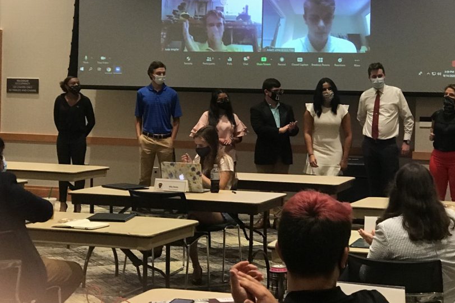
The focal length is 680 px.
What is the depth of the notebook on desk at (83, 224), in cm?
367.8
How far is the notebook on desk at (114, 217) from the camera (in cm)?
387.2
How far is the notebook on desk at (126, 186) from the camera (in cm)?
508.6
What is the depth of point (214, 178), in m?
4.86
